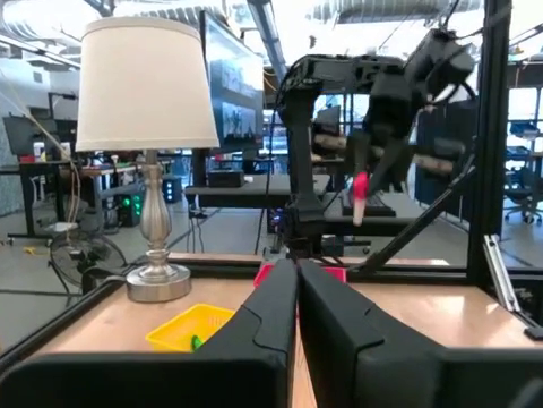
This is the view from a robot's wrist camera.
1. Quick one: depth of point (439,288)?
74.8cm
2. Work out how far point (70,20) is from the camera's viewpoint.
424.1cm
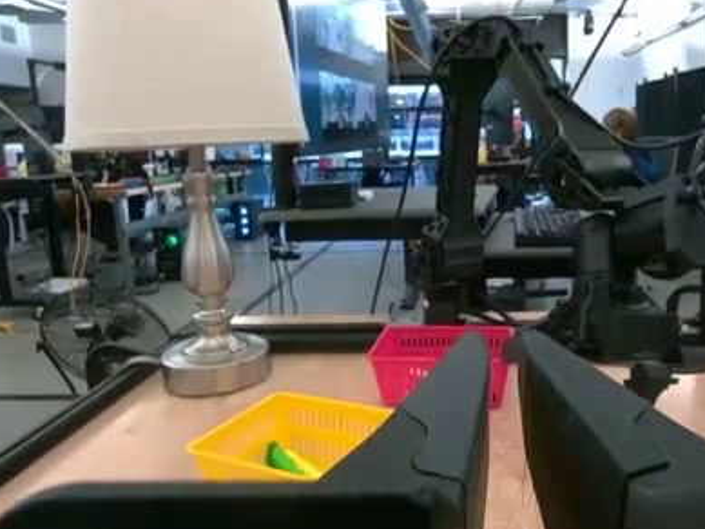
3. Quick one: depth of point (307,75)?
121.0cm
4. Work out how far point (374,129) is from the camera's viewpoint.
160.4cm
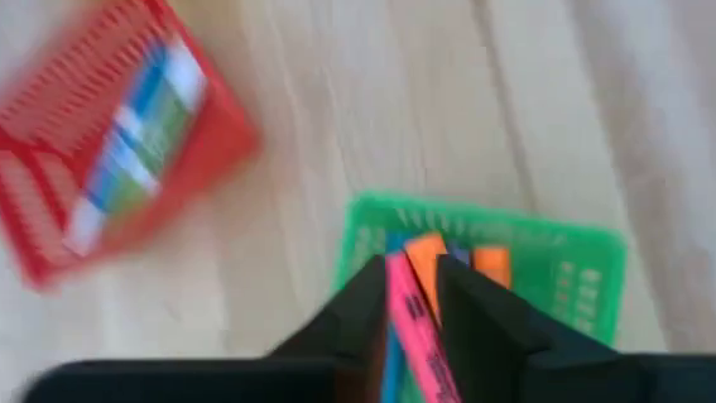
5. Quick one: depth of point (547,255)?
20.7cm
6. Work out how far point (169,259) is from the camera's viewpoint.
27.1cm
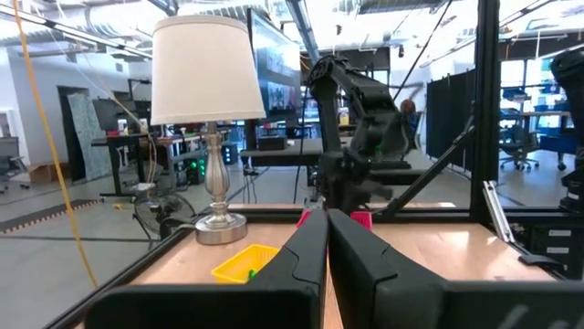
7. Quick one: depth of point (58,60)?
474.7cm
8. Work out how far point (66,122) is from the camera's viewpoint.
469.4cm
